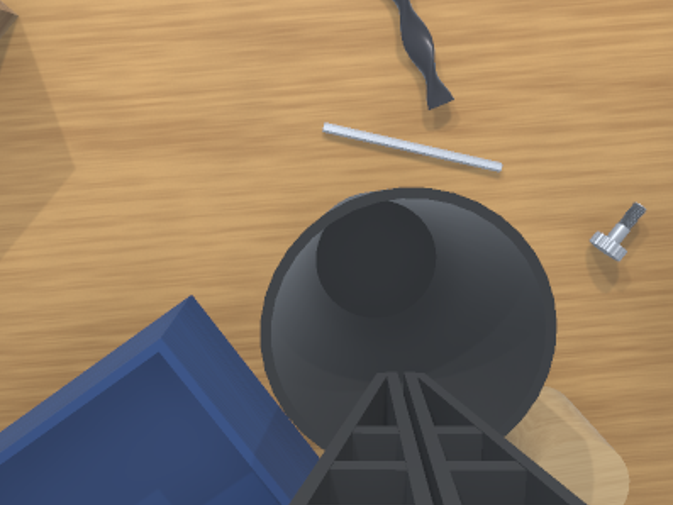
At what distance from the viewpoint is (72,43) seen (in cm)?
24.7

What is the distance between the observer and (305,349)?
0.686 feet

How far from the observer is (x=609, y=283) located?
0.905ft

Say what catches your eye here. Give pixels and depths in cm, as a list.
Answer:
- bin (92, 499): 28.5 cm
- cup (407, 309): 27.0 cm
- bolt (617, 233): 26.1 cm
- cylinder (572, 453): 23.9 cm

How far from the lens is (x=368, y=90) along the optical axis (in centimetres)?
25.5

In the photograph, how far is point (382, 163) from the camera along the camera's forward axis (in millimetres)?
262

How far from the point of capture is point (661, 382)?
28.6cm

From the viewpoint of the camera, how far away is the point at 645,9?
0.252 metres

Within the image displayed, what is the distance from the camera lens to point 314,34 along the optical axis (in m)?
0.250
